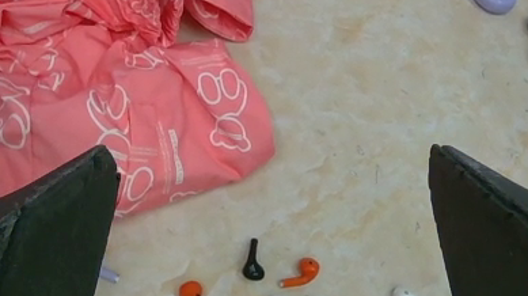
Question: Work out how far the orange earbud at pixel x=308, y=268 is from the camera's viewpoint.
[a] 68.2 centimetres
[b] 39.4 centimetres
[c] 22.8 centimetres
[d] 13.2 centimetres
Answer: b

